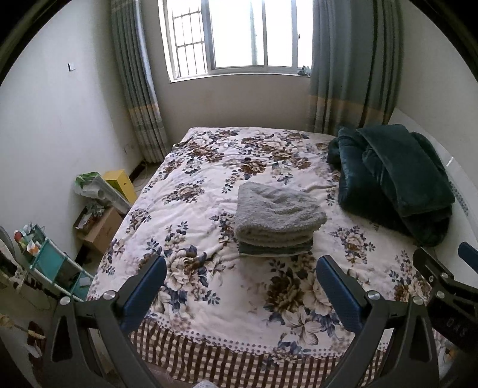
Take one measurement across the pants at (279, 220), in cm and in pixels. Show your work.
Real size ≈ 28.7 cm
Edge pixels: (275, 257), (284, 186)
Size in the image = √((284 − 275)² + (257 − 186)²) = 72 px
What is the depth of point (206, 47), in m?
1.309
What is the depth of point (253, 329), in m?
0.515
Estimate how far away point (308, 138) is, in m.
1.392
